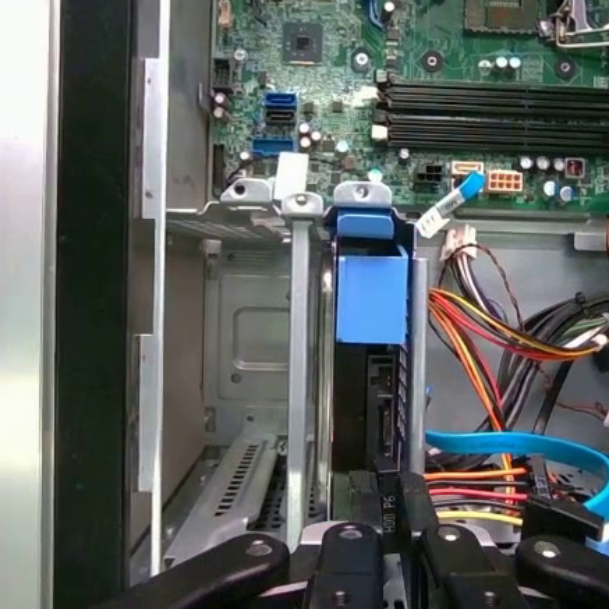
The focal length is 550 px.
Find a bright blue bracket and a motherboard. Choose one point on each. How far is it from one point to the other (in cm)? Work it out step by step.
Bright blue bracket: pixel (372, 282), depth ≈ 16.6 cm
Motherboard: pixel (397, 62), depth ≈ 30.4 cm
Gap across the image ≈ 12.3 cm
Depth gap = 30.4 − 16.6 = 13.8 cm
Distance = √(gap across the image² + depth gap²) = √(12.3² + 13.8²) = 18.5 cm
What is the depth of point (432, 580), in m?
0.099
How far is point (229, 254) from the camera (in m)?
0.317
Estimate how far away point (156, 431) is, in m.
0.155
